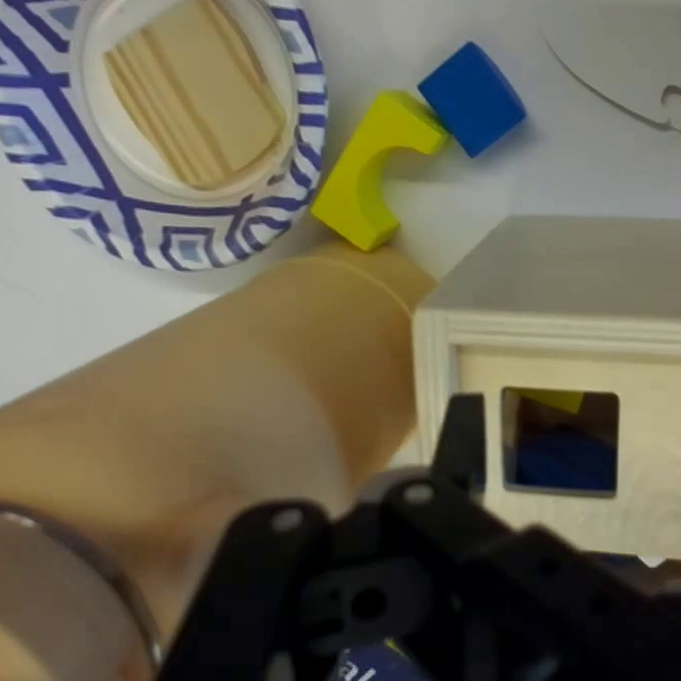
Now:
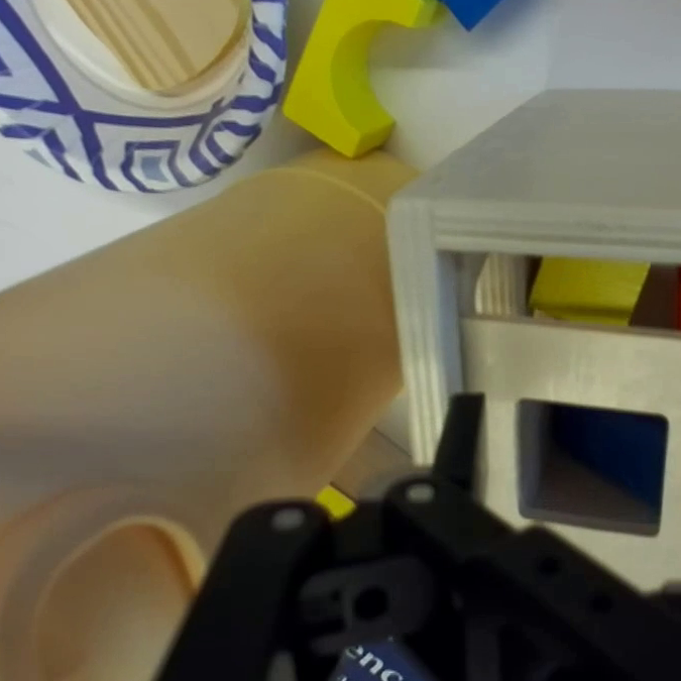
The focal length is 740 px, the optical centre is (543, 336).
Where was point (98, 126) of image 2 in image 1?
[138, 211]
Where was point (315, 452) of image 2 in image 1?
[351, 488]
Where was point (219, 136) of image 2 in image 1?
[255, 228]
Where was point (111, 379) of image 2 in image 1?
[225, 419]
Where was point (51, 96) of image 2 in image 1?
[98, 183]
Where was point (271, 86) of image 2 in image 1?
[306, 190]
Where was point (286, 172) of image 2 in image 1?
[313, 260]
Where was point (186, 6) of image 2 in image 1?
[231, 120]
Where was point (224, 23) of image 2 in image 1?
[263, 135]
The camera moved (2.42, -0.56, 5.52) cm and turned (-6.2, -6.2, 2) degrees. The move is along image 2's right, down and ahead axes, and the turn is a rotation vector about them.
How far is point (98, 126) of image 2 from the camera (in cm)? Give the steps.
In image 1: (138, 211)
Lens distortion: small
Corrected for the turn = (138, 211) rotated by (6.2, 6.2, -2) degrees = (224, 148)
Shift in x = 224 - 98 = 126 px
Pixels from centre = 224 - 543 = -319 px
Depth = (focal length * move right - pixels from centre * move ahead) / shift = (740 * 2.42 - (-319) * 5.52) / 126 = (1790.8 - (-1760.88)) / 126 = 3551.68 / 126 = 28.2 cm
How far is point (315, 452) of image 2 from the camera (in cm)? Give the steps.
In image 1: (351, 488)
Lens distortion: small
Corrected for the turn = (351, 488) rotated by (6.2, 6.2, -2) degrees = (441, 409)
Shift in x = 441 - 315 = 126 px
Pixels from centre = 441 - 543 = -102 px
Depth = (focal length * move right - pixels from centre * move ahead) / shift = (740 * 2.42 - (-102) * 5.52) / 126 = (1790.8 - (-563.04)) / 126 = 2353.84 / 126 = 18.7 cm
